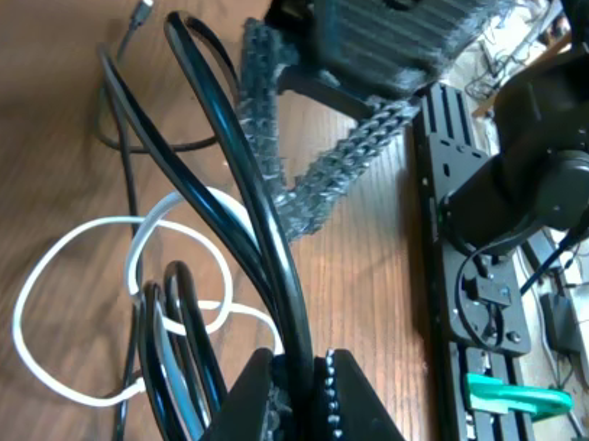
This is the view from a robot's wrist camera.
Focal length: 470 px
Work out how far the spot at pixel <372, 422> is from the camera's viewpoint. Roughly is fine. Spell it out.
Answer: six centimetres
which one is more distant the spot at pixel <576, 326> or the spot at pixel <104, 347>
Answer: the spot at pixel <576, 326>
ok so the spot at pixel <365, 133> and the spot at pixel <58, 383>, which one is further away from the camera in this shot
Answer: the spot at pixel <58, 383>
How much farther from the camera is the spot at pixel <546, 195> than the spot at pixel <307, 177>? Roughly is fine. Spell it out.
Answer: thirteen centimetres
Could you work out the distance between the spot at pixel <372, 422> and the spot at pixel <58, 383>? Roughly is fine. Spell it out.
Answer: twenty-two centimetres
